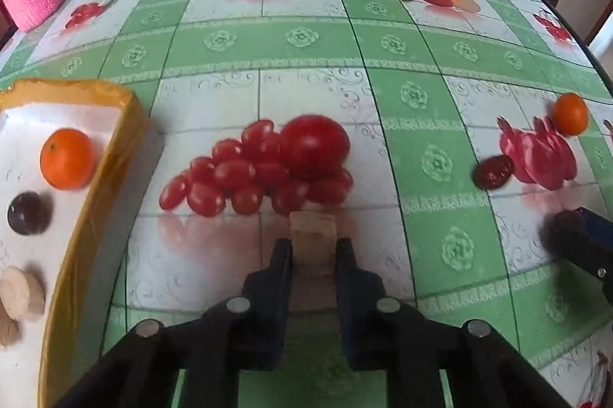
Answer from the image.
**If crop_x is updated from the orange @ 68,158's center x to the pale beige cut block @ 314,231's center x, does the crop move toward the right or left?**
right

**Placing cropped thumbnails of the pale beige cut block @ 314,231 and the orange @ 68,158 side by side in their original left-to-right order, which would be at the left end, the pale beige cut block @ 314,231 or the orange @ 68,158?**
the orange

